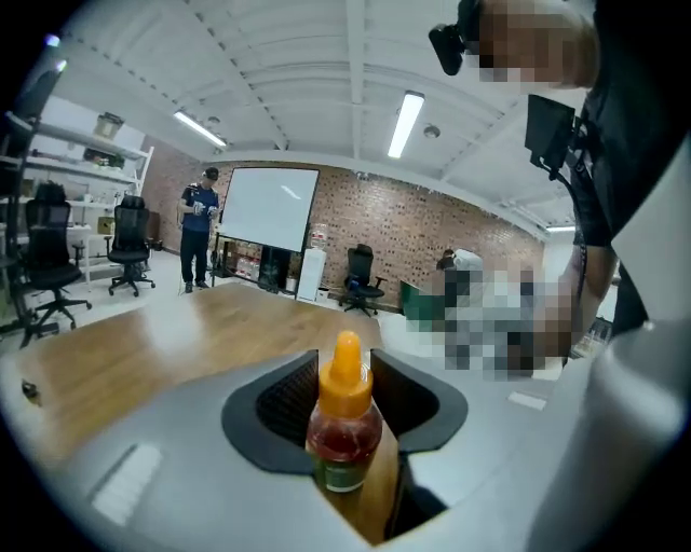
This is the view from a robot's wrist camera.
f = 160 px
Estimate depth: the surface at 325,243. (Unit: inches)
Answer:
approximately 105.9in
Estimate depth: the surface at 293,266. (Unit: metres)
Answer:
approximately 2.921m
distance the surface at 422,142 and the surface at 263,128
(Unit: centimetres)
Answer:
approximately 278.7cm
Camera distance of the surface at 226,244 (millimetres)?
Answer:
approximately 2766mm
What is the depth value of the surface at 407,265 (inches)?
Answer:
approximately 113.7in
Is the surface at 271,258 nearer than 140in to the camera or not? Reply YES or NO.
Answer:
YES
